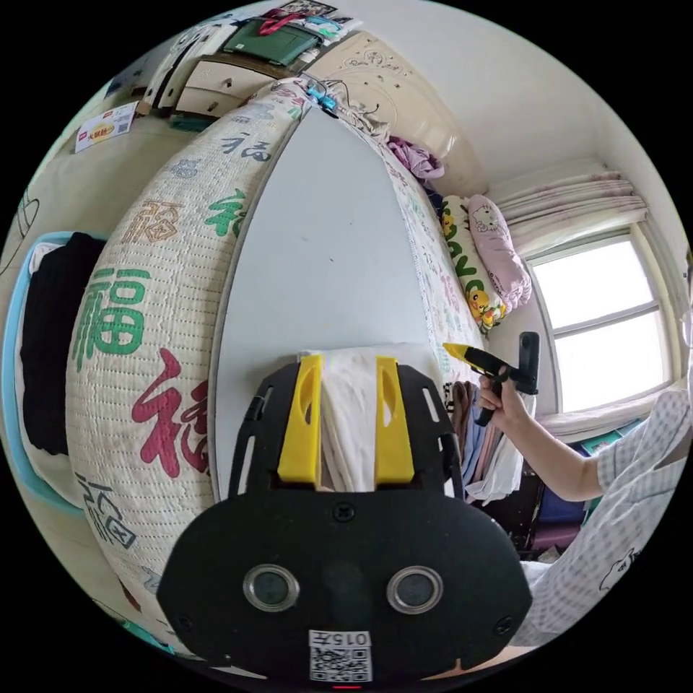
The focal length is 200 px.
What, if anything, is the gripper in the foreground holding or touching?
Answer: A piece of whitish fabric is positioned between its yellow jaws.
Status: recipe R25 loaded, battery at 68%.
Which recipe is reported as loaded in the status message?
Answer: The loaded recipe is R25.
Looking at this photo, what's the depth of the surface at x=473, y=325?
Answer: 43.4 inches.
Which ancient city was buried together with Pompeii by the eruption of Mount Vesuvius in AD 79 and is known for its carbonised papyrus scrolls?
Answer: Herculaneum
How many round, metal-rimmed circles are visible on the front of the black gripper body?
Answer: Two circles
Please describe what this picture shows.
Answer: A fisheye view of a bedroom shows a black and yellow gripper over a grey board on a bed with a character-patterned cover, while a person at the right holds another black and yellow device near a window.
